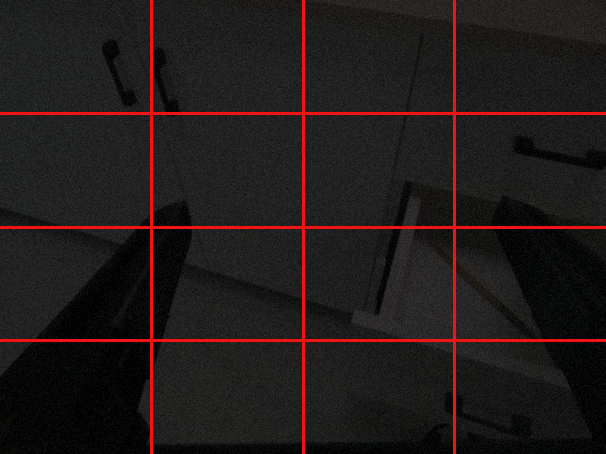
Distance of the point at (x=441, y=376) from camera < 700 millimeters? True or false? True
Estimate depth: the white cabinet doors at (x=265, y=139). About 655 millimeters
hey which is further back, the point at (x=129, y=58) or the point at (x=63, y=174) The point at (x=63, y=174)
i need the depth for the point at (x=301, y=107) About 590 millimeters
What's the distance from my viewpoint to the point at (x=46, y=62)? About 684 millimeters
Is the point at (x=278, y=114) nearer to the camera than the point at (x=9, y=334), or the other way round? The point at (x=278, y=114)
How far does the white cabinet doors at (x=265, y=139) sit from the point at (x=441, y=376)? About 422 millimeters
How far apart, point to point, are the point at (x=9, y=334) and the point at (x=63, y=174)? About 458 millimeters
